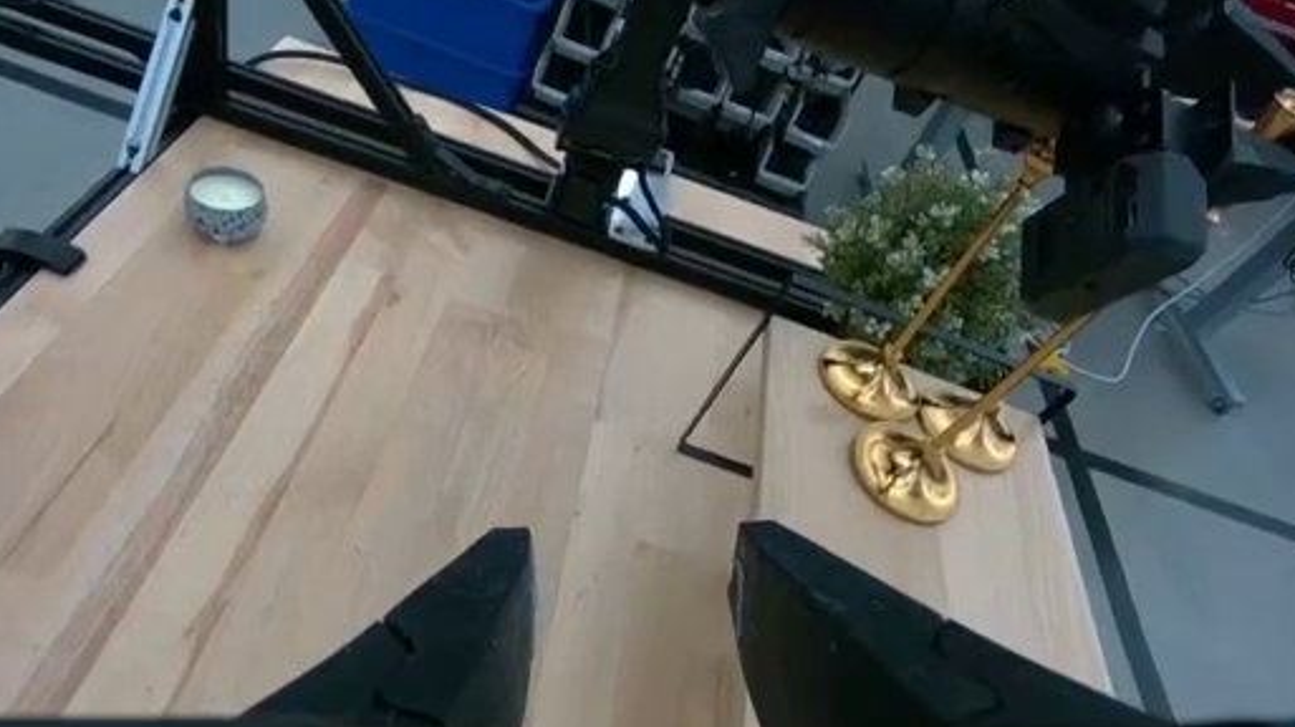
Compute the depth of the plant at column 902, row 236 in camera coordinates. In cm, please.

61.3 cm

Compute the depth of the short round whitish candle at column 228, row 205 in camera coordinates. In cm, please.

63.7 cm

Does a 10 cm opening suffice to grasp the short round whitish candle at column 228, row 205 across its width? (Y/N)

Y

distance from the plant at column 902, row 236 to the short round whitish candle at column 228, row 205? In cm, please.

51.8 cm

